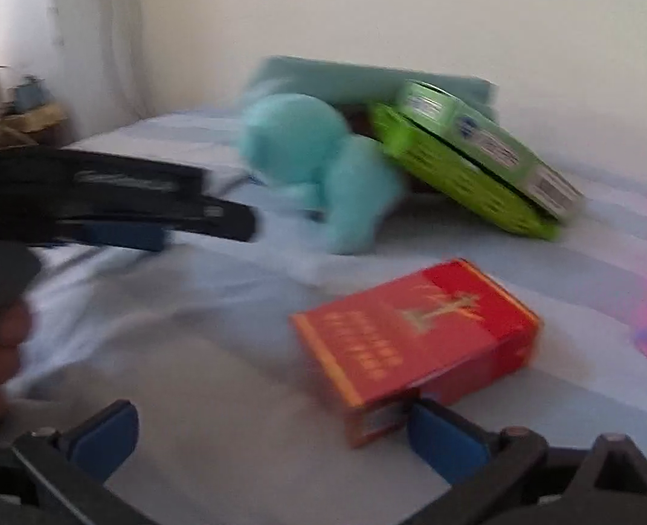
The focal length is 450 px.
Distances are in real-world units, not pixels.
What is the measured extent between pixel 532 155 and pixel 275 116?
0.159 m

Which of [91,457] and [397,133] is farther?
[397,133]

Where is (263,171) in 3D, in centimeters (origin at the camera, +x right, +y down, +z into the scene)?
(-3.4, -5.4, 26.0)

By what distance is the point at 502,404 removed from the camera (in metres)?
0.153

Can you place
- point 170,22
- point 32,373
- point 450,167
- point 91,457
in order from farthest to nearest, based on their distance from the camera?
point 170,22
point 450,167
point 32,373
point 91,457

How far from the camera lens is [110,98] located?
0.724 m

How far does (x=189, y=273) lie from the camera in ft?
0.757

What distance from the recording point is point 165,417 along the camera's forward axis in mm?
150

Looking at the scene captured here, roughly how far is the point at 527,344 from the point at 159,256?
0.198 m

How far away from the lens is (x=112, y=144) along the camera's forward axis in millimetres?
527

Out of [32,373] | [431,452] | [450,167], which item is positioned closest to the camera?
[431,452]

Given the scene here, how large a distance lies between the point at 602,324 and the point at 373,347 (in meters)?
0.130

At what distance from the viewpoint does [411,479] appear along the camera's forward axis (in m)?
0.129

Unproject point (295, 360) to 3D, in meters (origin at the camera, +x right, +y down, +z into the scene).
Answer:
(-0.011, 0.039, 0.175)

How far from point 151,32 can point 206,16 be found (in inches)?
5.61

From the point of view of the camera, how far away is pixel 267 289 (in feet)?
0.720

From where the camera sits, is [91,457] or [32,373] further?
[32,373]

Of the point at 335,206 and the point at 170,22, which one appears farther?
the point at 170,22

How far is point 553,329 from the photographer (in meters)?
0.191

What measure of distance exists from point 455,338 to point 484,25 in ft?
1.367

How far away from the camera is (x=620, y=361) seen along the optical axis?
0.169m

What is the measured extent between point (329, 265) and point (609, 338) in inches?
5.97

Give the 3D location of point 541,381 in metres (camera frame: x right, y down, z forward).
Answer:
(0.089, 0.046, 0.162)
